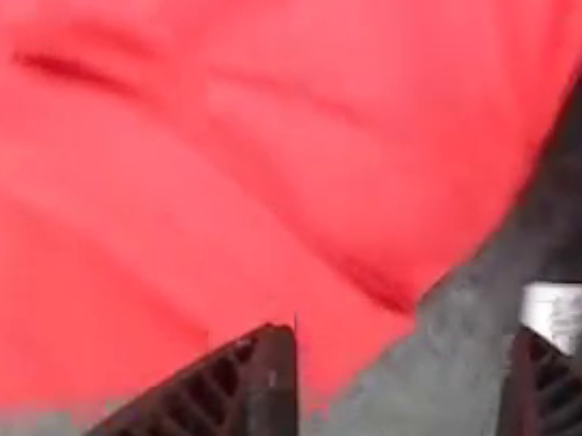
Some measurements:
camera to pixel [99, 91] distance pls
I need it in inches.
7.9 in
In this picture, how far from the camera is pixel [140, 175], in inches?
8.0 in
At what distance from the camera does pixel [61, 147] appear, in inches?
7.9 in
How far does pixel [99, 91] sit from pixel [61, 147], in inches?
0.5 in
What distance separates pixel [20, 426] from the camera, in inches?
8.6 in
